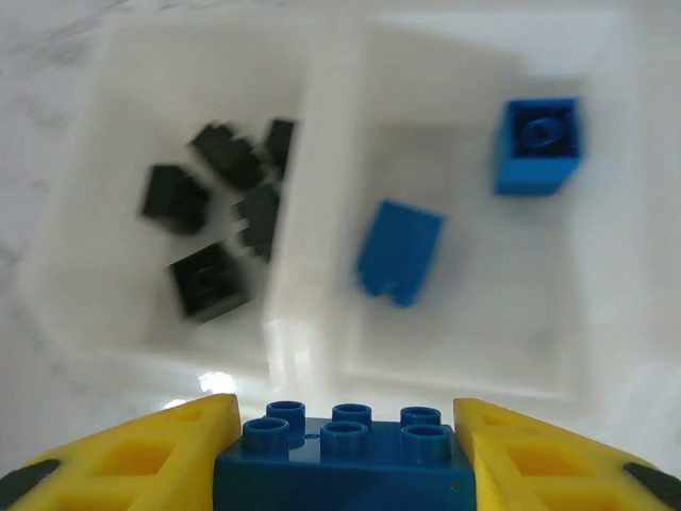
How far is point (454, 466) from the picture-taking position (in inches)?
2.89

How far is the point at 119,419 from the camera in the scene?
0.229m

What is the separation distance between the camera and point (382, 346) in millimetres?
214

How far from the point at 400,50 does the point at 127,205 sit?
15.7 centimetres

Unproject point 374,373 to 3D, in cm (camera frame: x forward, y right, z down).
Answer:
(21.1, 1.7, 5.8)

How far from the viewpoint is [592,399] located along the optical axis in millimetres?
155

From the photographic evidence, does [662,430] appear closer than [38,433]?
Yes

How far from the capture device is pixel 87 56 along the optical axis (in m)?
0.309

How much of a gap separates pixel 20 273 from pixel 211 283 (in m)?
0.148

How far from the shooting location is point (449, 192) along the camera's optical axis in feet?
0.754

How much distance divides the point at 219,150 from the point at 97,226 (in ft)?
0.235

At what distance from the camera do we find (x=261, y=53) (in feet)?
0.664

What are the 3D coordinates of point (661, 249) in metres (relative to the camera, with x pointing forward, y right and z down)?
(0.132, 0.102, -0.003)

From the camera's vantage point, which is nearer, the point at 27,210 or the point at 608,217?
the point at 608,217

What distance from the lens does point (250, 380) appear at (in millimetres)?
177

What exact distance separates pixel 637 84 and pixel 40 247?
0.800ft

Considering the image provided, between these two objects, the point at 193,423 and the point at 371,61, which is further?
the point at 371,61

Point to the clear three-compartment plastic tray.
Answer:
(319,266)

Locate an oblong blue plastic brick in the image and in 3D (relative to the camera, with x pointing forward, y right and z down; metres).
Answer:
(343, 477), at (0.074, 0.001, 0.039)
